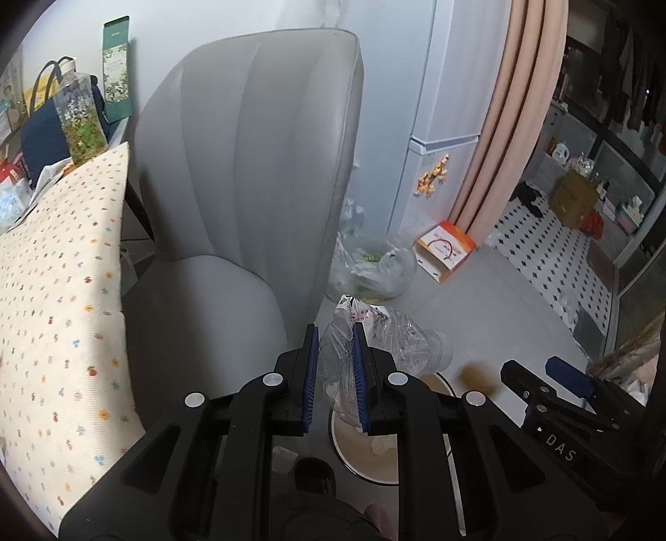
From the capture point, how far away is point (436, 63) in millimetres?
475

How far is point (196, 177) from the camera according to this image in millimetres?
423

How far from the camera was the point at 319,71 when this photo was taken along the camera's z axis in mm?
229

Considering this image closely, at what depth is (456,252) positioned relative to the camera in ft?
3.485

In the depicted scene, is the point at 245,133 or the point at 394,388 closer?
the point at 394,388

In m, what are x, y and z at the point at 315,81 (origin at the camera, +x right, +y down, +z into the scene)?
(-0.019, -0.209, 0.234)

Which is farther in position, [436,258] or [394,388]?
[436,258]

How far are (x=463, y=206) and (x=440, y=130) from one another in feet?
1.855

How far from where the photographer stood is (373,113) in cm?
74.7

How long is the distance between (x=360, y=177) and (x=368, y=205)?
0.122 meters

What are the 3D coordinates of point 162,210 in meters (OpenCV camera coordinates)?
(-0.363, -0.120, 0.450)

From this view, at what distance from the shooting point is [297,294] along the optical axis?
1.189 feet

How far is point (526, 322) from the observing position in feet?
3.146

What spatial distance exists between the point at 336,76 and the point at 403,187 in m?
0.649

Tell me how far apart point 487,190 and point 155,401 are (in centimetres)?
133.3

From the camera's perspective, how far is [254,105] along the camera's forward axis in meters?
0.318

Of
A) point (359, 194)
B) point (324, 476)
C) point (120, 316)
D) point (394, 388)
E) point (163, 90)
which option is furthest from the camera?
point (359, 194)

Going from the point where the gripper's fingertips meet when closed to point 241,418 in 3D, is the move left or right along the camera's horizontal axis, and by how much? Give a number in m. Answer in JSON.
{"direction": "left", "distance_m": 0.025}

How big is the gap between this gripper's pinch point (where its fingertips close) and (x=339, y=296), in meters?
0.822

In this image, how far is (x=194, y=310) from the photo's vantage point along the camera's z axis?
0.455 metres

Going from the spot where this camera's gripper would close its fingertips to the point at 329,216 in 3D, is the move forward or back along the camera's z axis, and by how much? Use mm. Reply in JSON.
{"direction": "forward", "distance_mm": 135}

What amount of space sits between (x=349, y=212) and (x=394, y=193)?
0.655ft

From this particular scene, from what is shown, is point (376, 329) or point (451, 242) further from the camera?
point (451, 242)

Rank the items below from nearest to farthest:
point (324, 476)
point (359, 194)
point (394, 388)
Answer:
point (394, 388) < point (324, 476) < point (359, 194)

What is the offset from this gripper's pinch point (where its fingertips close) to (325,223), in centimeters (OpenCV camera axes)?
(-0.7, -8.1, 14.0)

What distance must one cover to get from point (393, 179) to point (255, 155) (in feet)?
1.991

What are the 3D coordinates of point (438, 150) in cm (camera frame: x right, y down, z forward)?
(35.1, -38.3, 73.2)
